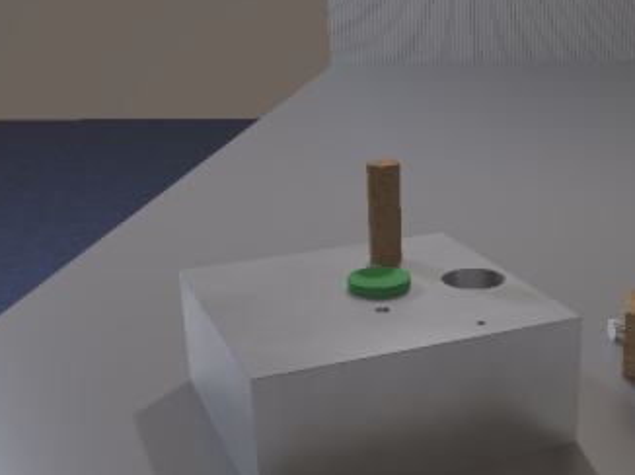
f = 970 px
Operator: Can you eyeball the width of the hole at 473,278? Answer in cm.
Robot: 3.7
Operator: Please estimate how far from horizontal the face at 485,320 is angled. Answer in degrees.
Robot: 0
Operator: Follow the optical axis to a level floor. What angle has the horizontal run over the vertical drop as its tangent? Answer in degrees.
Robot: 73
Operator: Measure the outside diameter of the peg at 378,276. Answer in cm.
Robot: 3.6
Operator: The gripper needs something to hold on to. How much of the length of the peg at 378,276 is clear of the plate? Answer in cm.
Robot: 0.6
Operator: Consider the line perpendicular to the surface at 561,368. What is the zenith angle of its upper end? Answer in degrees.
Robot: 90
